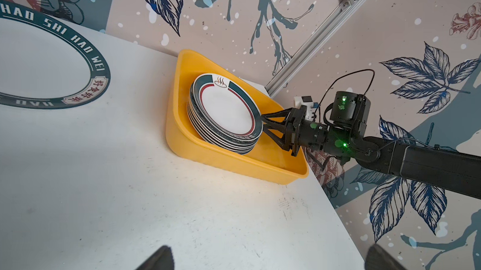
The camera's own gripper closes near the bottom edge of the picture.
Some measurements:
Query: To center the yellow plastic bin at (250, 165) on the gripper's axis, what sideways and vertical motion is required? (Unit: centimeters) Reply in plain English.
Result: To center the yellow plastic bin at (250, 165) on the tool axis, the gripper moves 3.1 cm left and 13.2 cm down.
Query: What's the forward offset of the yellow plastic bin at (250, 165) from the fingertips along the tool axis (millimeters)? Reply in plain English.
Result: The fingertips would draw even with the yellow plastic bin at (250, 165) after a forward move of 272 mm.
